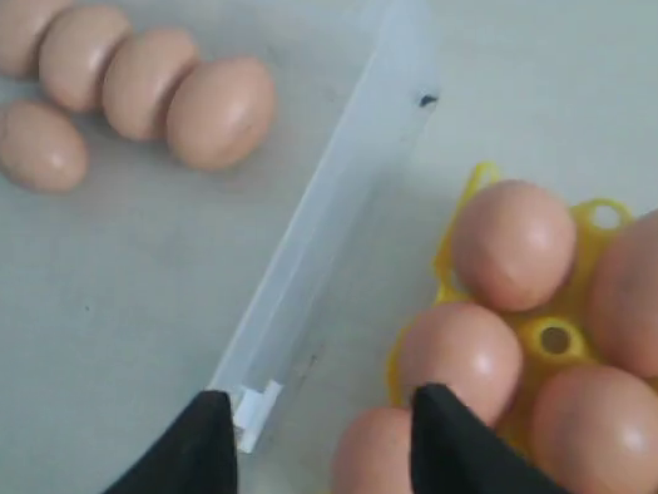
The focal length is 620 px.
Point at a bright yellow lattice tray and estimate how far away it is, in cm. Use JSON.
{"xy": [550, 335], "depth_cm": 21.1}
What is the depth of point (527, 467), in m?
0.087
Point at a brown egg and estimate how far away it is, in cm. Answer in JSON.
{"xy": [514, 235], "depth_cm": 20.2}
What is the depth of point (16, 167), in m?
0.295
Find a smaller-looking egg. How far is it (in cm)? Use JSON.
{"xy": [604, 436], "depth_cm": 17.6}
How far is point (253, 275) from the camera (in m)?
0.294
